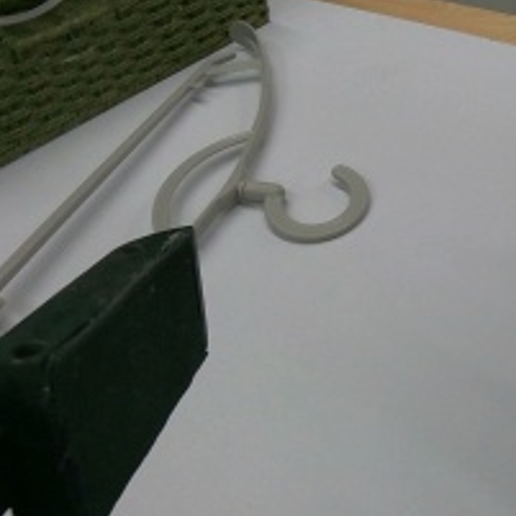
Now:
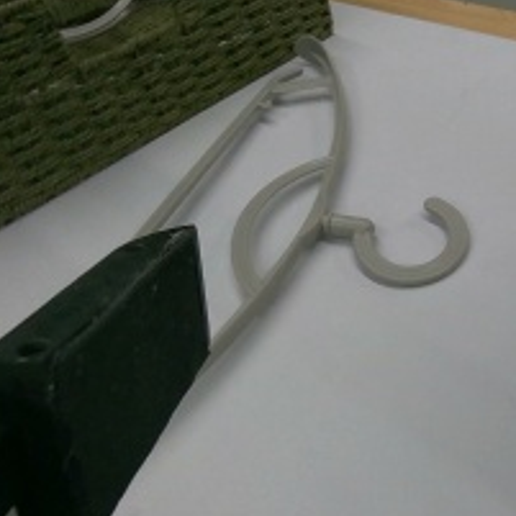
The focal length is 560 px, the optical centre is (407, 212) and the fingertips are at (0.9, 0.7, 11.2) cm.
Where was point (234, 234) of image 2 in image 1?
[156, 201]
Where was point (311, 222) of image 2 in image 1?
[228, 187]
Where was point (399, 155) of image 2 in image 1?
[316, 130]
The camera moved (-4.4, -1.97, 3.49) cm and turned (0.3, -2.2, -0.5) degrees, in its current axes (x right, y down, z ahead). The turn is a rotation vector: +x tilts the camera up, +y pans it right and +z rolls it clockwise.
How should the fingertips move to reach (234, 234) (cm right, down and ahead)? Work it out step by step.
Match in image 1: (156, 201)
Lens distortion: small
Corrected for the turn = (156, 201) rotated by (-0.3, 2.2, 0.5) degrees = (182, 202)
Parallax in x = 182 - 234 = -52 px
Pixels from centre = 182 - 407 = -225 px
Depth = (focal length * move right - pixels from centre * move ahead) / parallax = (560 * (-4.4) - (-225) * 3.49) / (-52) = (-2464 - (-785.25)) / (-52) = -1678.75 / (-52) = 32.3 cm
Right of the camera = (x - centre x) * depth / focal length = (234 - 407) * 32.3 / 560 = -10.0 cm
Down from the camera = (y - centre y) * depth / focal length = (234 - 212) * 32.3 / 560 = 1.3 cm
From the fingertips = (right, down, depth) - fingertips = (-10.0, 1.3, 32.3) - (0.9, 0.7, 11.2) = (-10.9, 0.6, 21.1) cm
Between the fingers? no
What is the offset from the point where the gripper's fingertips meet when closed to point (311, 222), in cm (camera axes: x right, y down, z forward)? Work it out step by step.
Match in image 1: (228, 187)
Lens distortion: small
Corrected for the turn = (228, 187) rotated by (-0.3, 2.2, 0.5) degrees = (252, 189)
Parallax in x = 252 - 311 = -59 px
Pixels from centre = 252 - 407 = -155 px
Depth = (focal length * move right - pixels from centre * move ahead) / parallax = (560 * (-4.4) - (-155) * 3.49) / (-59) = (-2464 - (-540.95)) / (-59) = -1923.05 / (-59) = 32.6 cm
Right of the camera = (x - centre x) * depth / focal length = (311 - 407) * 32.6 / 560 = -5.6 cm
Down from the camera = (y - centre y) * depth / focal length = (222 - 212) * 32.6 / 560 = 0.6 cm
From the fingertips = (right, down, depth) - fingertips = (-5.6, 0.6, 32.6) - (0.9, 0.7, 11.2) = (-6.5, -0.1, 21.4) cm
Between the fingers? no
